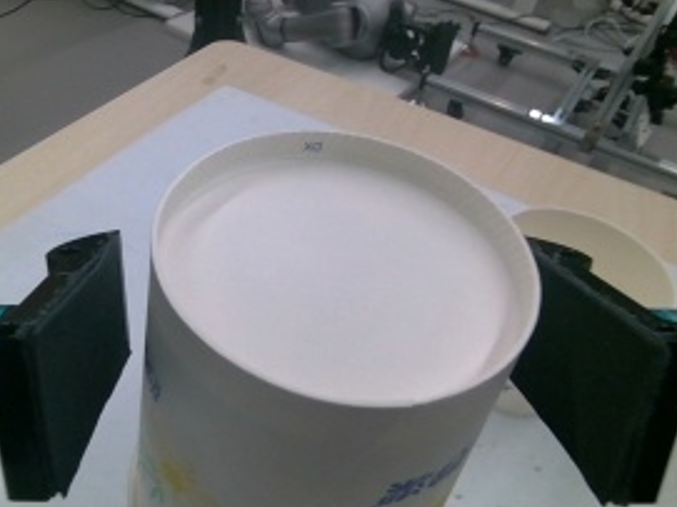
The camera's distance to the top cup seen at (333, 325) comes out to 7.0cm.
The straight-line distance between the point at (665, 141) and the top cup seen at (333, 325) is 211.1cm.
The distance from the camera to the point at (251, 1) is 204.5cm.
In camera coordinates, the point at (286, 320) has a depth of 7.0cm.
